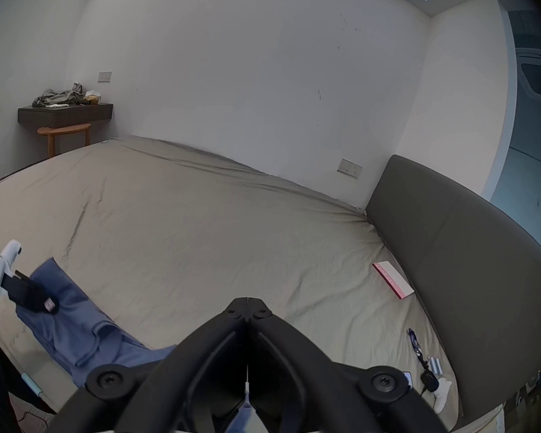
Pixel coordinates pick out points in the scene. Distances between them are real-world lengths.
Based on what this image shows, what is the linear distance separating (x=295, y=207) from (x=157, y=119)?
4.077 ft

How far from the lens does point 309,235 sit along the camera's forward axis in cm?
84.7

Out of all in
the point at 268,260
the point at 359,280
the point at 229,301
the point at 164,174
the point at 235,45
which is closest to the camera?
the point at 229,301

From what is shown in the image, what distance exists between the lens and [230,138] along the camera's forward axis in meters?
1.322

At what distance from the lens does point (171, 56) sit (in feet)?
3.370

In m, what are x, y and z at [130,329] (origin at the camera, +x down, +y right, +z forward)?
(0.222, -0.264, 0.278)

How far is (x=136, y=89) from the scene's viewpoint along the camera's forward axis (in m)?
1.129

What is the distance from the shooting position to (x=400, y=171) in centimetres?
110.3

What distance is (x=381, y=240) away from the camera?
1.101 meters

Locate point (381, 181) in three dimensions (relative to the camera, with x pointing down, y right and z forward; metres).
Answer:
(-0.248, 0.810, 1.303)

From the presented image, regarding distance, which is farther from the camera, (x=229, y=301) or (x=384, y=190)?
(x=384, y=190)

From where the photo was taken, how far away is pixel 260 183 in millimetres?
1182

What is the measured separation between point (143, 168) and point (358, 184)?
1.432m

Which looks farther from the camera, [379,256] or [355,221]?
[355,221]

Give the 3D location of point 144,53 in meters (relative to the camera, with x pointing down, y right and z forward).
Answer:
(-1.291, -0.949, 0.991)

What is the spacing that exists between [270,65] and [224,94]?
0.372 m

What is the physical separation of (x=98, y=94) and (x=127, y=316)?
1823 mm

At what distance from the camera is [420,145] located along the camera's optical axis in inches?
39.87

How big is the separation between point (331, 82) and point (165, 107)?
3.983 feet

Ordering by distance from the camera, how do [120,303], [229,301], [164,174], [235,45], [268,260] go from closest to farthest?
[120,303] → [229,301] → [268,260] → [164,174] → [235,45]

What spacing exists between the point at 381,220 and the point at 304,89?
0.986 meters

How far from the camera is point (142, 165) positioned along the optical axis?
87.7 cm
